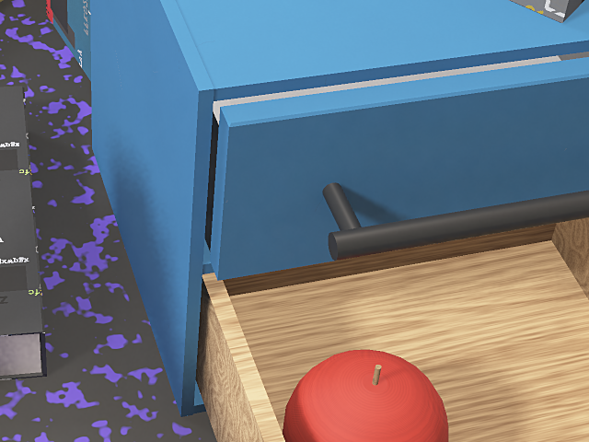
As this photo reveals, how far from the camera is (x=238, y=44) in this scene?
54.1 cm

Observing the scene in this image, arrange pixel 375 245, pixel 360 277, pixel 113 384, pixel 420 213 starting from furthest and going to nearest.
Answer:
pixel 360 277 → pixel 113 384 → pixel 420 213 → pixel 375 245

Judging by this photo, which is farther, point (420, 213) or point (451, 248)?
point (451, 248)

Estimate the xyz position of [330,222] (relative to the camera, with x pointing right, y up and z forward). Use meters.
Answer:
(0.015, -0.001, 0.572)

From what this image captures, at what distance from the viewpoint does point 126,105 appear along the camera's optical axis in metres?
0.659

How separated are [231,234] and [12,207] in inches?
6.93

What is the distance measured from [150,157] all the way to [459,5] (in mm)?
152

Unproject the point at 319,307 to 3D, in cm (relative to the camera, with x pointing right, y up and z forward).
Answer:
(1.2, -4.2, 69.4)

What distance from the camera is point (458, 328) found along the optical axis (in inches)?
27.25

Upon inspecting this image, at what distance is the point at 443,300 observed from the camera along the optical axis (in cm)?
70.5

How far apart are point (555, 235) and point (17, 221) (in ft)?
0.902

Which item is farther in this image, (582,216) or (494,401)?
(494,401)

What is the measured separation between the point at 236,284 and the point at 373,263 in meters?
0.072

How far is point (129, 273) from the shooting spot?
711 millimetres

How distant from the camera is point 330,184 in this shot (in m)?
0.556

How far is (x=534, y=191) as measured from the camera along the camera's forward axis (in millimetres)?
598

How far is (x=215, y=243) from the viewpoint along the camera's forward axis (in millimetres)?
568

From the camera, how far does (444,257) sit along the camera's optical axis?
2.380 ft

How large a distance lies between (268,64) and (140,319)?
0.200 meters

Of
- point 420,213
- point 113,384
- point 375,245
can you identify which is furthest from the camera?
point 113,384

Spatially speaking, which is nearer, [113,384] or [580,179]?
[580,179]

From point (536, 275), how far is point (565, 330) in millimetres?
38

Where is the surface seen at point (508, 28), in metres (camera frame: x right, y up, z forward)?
(0.085, 0.077, 0.565)
